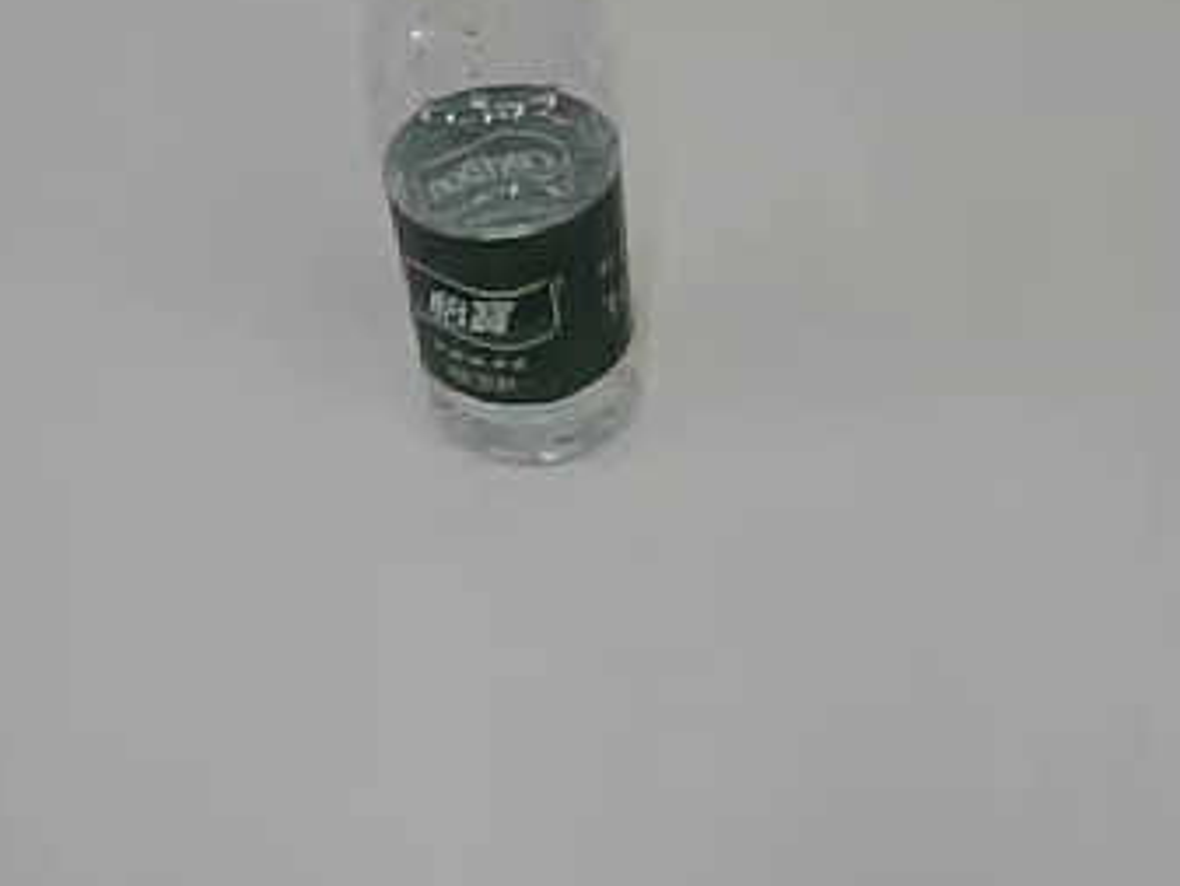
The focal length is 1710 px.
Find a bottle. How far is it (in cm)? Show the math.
Pixel: (488, 50)
Edges: (385, 187), (618, 160)
Span in pixels = √((618 − 385)² + (187 − 160)²) = 235 px
Actual span ≈ 5.6 cm
Distance = focal length × actual span / span in pixels = 1710 × 5.6 / 235 = 40.7 cm
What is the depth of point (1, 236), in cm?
51.0
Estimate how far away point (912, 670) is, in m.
0.417
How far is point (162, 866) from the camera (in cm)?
38.1
